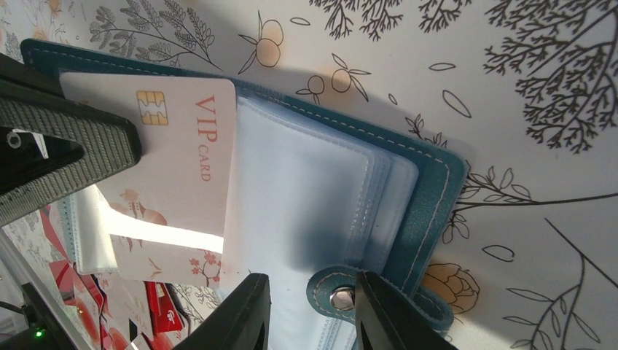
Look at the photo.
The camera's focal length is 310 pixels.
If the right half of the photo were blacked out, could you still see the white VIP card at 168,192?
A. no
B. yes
B
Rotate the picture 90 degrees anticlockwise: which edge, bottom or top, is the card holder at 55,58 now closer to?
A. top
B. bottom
B
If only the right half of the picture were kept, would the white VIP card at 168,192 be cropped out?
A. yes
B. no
A
